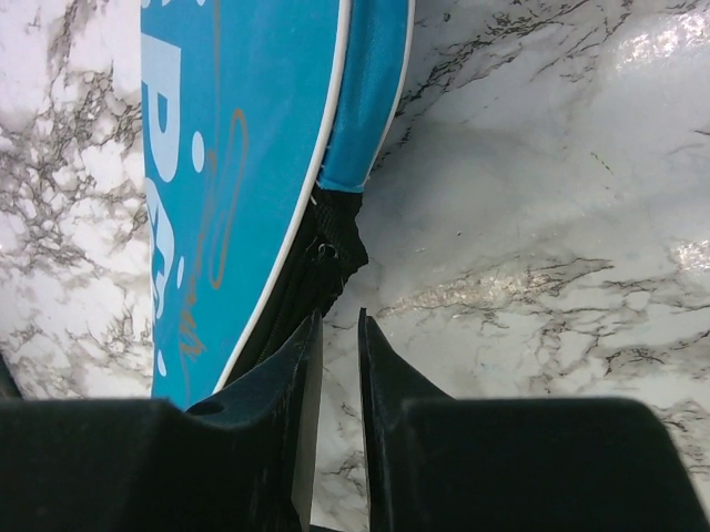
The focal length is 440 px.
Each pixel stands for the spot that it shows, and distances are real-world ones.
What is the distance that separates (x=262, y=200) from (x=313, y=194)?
1.11 inches

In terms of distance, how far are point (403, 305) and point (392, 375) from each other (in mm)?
179

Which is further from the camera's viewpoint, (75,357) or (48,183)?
(75,357)

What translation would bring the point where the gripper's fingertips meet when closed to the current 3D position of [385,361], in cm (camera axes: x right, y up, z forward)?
(1.2, -0.2, -4.8)

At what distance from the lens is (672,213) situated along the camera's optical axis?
18.7cm

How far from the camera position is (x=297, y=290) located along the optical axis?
148 mm

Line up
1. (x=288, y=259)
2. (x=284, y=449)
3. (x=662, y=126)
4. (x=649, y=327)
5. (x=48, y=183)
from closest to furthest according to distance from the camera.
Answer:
(x=284, y=449), (x=288, y=259), (x=662, y=126), (x=649, y=327), (x=48, y=183)

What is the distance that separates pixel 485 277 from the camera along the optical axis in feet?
0.782

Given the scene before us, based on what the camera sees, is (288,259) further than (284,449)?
Yes

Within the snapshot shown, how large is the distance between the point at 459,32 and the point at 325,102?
0.123 m

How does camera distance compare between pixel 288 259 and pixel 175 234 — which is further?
pixel 175 234

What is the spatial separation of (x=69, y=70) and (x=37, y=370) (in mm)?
440

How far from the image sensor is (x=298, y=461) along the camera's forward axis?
89mm

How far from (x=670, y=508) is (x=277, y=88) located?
13.9 centimetres

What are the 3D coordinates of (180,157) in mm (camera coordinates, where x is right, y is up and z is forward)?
(-92, 57, 225)

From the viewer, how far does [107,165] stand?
1.212 feet

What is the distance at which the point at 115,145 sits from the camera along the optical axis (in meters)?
0.355

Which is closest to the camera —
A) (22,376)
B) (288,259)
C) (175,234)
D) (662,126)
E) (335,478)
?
(288,259)

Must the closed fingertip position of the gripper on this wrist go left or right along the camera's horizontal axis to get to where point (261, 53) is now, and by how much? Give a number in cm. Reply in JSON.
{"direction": "left", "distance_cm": 2.6}

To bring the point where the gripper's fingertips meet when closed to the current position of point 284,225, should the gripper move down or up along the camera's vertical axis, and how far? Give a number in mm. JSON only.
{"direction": "up", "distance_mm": 33}

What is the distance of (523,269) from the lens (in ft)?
0.745

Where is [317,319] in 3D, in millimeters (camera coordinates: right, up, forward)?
(-13, -17, 144)

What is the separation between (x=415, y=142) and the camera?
233mm

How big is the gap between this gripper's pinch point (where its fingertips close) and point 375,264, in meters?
0.124

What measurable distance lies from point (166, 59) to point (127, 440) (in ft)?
0.788

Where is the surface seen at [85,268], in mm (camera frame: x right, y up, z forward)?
(-279, 0, 442)

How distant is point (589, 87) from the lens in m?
0.187
